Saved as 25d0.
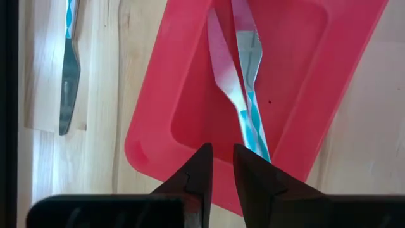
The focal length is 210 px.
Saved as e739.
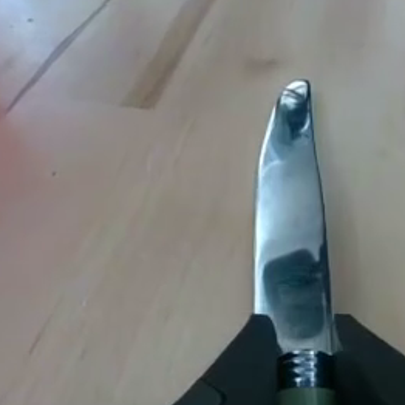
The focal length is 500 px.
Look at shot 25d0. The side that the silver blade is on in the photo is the left.
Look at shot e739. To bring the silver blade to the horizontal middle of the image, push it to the left.
